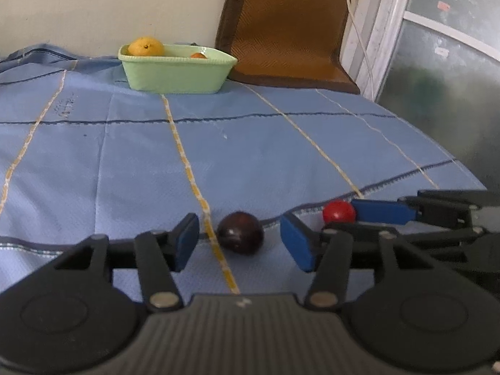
Assuming x increases rightward, does the yellow-orange fruit located at [146, 46] have a smaller x-coordinate than the image's centre pixel?
A) no B) yes
Answer:
B
With x increasing to the right across the image, is the x-coordinate of the yellow-orange fruit located at [146, 46] less than that of the dark purple plum?
A) no B) yes
Answer:
B
